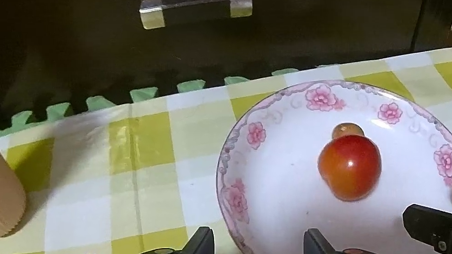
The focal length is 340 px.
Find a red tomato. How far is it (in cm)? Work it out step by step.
Location: (349, 162)
Edge pixels: (334, 139), (370, 192)
Apparent size = √((370 - 334)² + (192 - 139)²) = 64 px
True size ≈ 4.3 cm
Depth = focal length · true size / apparent size = 340 · 4.3 / 64 = 22.8 cm
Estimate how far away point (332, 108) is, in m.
0.270
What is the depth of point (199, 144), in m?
0.269
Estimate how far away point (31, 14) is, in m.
0.222
